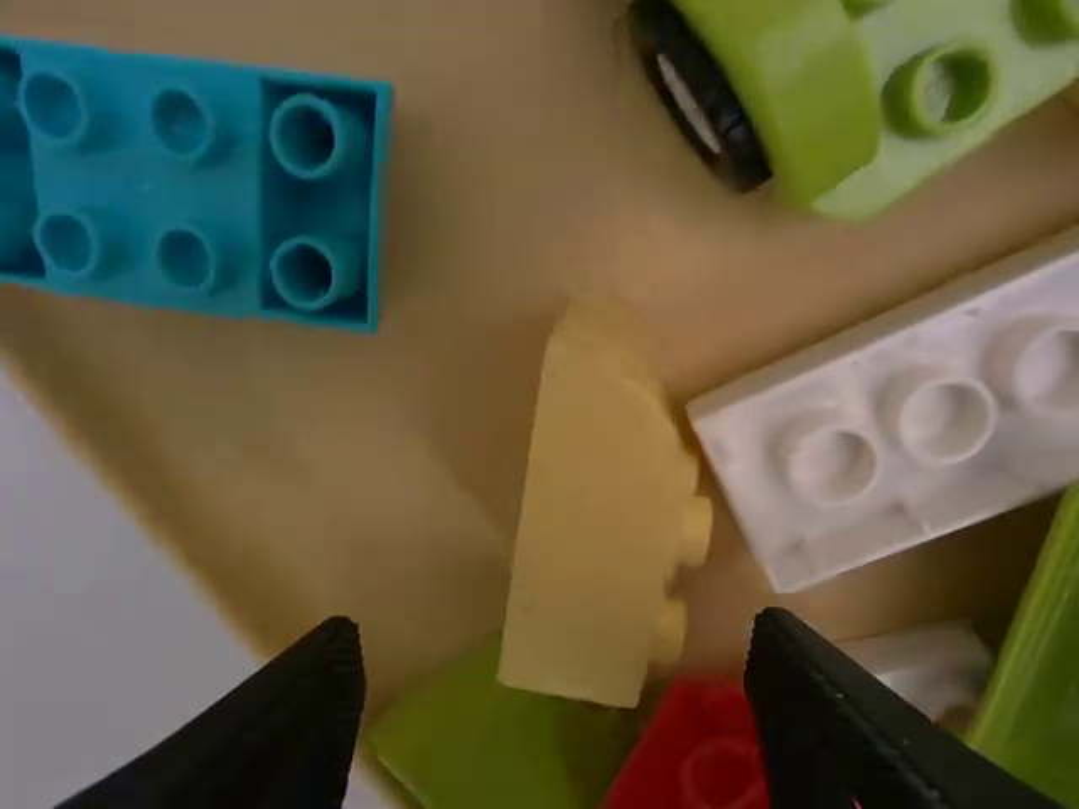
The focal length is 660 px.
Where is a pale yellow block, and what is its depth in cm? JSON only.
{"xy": [590, 523], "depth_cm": 8.4}
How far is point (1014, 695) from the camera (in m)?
0.095
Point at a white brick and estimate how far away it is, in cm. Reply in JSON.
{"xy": [894, 405], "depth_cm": 9.4}
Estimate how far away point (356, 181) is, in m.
0.089
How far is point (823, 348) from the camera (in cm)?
10.0
